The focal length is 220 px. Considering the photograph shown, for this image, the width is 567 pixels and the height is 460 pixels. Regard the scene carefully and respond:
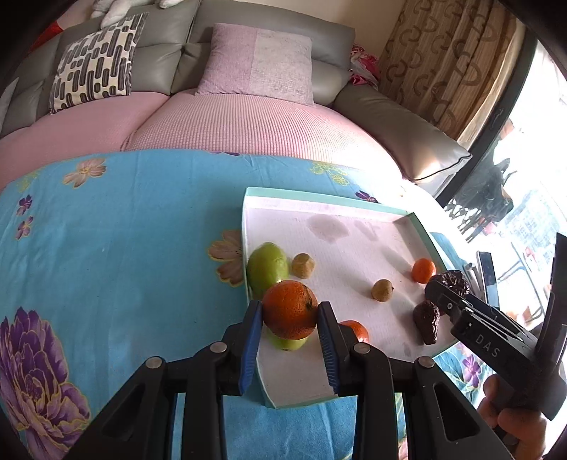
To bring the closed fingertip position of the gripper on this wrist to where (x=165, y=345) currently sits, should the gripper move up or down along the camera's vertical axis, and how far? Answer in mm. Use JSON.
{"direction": "down", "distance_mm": 43}

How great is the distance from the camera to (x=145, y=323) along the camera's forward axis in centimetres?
14.9

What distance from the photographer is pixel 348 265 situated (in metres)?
0.253

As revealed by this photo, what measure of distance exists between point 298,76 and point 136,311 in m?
0.785

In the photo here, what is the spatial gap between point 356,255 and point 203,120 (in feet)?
1.368

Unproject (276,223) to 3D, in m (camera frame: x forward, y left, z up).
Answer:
(0.262, 0.013, 0.031)

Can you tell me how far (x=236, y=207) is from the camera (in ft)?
0.861

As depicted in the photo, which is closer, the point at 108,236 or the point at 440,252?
the point at 108,236

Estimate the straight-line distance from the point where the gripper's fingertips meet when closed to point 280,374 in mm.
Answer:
75

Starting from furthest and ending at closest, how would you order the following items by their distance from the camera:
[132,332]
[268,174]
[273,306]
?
[268,174], [132,332], [273,306]

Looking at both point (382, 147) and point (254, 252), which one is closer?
point (254, 252)

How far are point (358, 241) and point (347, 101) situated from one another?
0.791m

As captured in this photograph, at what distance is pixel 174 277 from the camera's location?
185 millimetres

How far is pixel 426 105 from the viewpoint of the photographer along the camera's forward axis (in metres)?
0.678

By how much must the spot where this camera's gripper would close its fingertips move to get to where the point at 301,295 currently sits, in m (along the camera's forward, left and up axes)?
(-0.017, -0.008, 0.010)

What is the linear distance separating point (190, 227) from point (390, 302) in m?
0.250

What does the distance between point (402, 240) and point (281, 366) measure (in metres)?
0.273

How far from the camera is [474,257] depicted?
394mm

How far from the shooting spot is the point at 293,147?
0.424 metres

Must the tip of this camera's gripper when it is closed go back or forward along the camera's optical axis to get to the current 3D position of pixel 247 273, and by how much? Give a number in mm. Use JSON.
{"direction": "forward", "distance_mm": 53}

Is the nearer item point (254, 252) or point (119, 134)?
point (254, 252)

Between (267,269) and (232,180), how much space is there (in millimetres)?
169

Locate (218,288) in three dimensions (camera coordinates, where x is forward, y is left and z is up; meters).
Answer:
(0.194, 0.064, -0.036)

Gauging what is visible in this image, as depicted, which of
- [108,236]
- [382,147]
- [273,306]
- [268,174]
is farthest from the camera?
[382,147]

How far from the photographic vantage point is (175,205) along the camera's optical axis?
23.5 cm

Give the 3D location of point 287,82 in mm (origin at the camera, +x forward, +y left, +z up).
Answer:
(562, 0, 551)

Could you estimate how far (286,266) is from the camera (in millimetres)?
192
